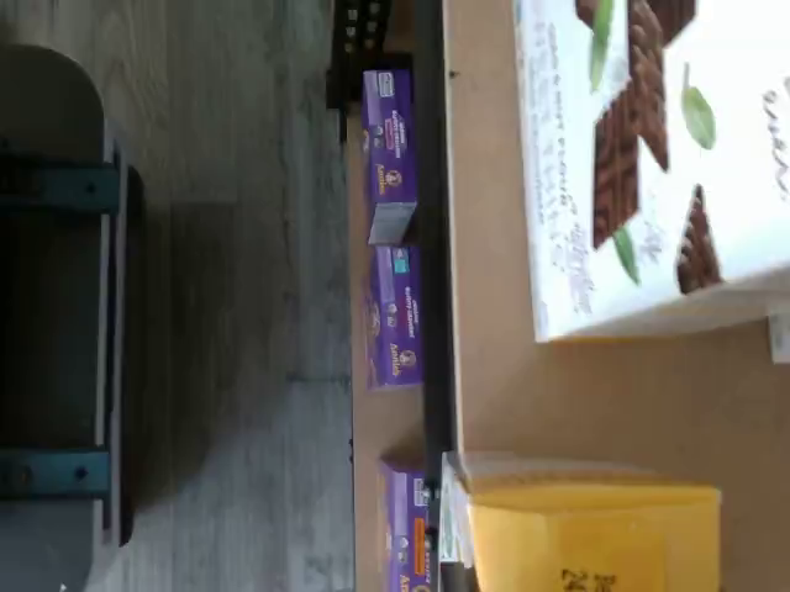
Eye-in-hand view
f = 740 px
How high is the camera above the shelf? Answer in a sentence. It's 0.271 m up.
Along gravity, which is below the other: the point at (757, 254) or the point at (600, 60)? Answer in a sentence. It's the point at (600, 60).
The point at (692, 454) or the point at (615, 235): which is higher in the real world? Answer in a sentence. It's the point at (615, 235).
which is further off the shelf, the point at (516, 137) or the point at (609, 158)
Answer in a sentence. The point at (609, 158) is higher.
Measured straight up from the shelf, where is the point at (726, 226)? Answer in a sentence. It's 0.135 m up.
